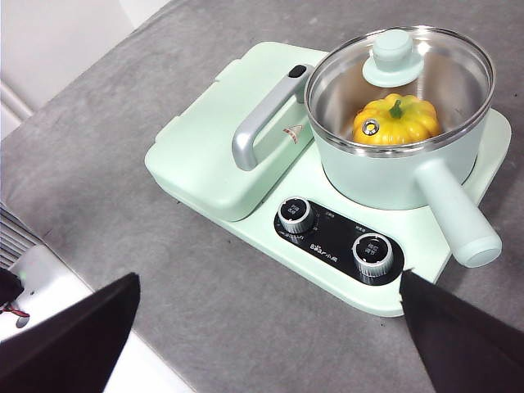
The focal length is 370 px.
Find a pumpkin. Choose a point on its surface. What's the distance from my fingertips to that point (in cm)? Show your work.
Where the fingertips would meet: pixel (271, 283), depth ≈ 12.3 cm
Pumpkin: pixel (397, 120), depth ≈ 34.8 cm
Ahead = object depth − fingertip depth = 34.8 − 12.3 = 22.5 cm
Right of the fingertips ≈ 12.0 cm
Down from the fingertips ≈ -10.0 cm
Straight-line distance = √(ahead² + right² + down²) = √(22.5² + 12.0² + (-10.0)²) = 27.4 cm
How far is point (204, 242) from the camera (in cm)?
46.6
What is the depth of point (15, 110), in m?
1.35
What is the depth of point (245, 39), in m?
0.72
